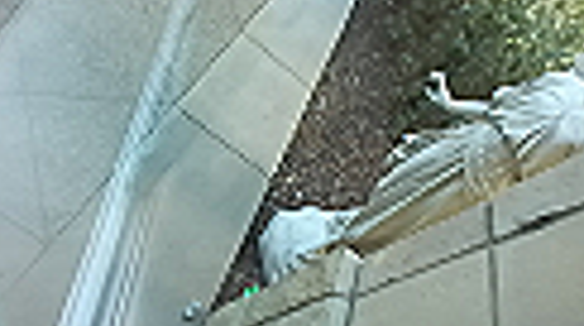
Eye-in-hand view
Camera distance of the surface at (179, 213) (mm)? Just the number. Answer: 1584
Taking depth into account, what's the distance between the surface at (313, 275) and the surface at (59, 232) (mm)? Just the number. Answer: 742
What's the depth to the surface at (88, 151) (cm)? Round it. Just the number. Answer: 112
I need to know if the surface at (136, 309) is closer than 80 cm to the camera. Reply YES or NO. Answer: NO
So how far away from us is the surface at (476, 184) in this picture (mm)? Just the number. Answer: 885
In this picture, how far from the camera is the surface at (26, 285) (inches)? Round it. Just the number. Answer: 45
